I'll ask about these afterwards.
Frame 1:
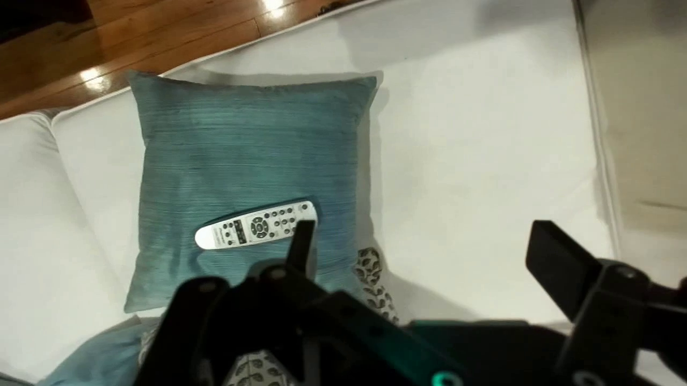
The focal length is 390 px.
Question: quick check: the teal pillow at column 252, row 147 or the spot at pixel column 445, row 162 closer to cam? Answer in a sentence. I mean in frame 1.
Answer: The teal pillow at column 252, row 147 is closer to the camera.

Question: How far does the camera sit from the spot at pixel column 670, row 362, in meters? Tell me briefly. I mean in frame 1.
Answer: Roughly 0.113 meters from the viewpoint.

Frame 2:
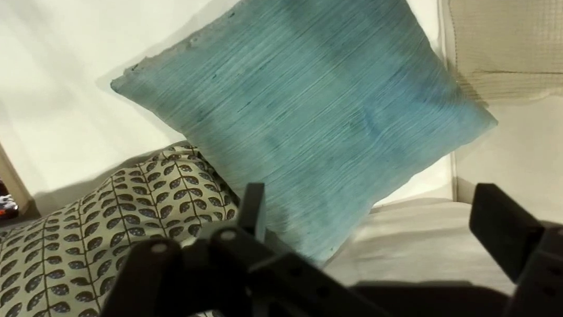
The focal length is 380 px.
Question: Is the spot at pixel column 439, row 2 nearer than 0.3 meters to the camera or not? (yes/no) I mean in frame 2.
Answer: no

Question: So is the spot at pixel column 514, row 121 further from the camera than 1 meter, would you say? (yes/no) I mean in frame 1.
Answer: no

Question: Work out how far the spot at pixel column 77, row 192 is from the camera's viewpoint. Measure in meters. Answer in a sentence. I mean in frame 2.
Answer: The depth is 0.569 meters.

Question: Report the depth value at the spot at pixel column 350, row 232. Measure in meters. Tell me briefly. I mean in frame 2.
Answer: Depth: 0.624 meters.

